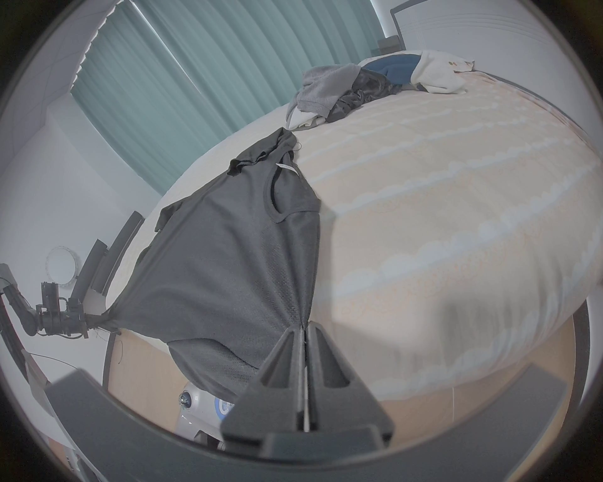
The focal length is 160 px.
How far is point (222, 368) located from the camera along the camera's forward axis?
0.342 feet

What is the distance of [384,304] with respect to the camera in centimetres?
9.4

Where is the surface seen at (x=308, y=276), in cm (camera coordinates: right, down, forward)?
(0.6, 2.6, 12.0)

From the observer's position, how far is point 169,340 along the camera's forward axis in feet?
0.46

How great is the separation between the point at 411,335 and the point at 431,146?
0.705 ft

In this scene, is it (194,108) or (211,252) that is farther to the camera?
(194,108)

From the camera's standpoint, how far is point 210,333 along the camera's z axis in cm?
13.0

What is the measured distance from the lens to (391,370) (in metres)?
0.07

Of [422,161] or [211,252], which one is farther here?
[211,252]

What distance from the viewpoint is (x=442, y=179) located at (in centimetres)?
12.2

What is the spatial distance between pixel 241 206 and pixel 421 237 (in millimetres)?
221

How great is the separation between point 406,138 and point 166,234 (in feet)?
1.76

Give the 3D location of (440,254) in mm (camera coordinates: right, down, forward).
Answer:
(98, 9, 92)

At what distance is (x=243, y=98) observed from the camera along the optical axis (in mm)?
1149

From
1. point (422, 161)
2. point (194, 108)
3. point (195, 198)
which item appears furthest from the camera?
point (194, 108)

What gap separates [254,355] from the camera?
10.5 centimetres

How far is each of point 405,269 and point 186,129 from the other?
2172 mm

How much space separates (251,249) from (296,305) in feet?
0.27

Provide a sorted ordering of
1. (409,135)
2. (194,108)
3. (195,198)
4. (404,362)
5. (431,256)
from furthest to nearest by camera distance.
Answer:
(194,108)
(195,198)
(409,135)
(431,256)
(404,362)

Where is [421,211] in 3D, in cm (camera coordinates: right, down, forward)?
(10.2, -2.5, 11.6)

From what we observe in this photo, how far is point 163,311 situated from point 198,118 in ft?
6.34

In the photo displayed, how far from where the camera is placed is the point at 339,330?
0.321ft

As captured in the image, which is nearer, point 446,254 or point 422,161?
point 446,254
